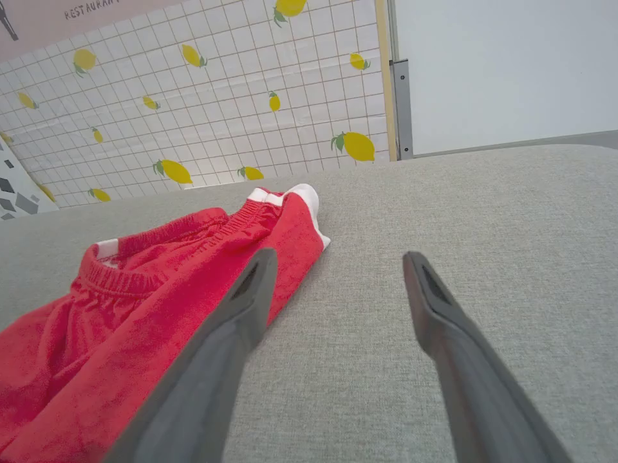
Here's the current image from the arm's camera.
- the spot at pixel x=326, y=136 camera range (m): 0.803
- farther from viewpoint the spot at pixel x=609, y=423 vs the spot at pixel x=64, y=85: spot at pixel x=64, y=85
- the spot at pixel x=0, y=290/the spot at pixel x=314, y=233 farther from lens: spot at pixel x=0, y=290
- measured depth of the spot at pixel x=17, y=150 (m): 1.024
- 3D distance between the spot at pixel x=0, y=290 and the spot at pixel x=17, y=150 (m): 0.976
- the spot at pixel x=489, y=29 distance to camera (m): 0.740
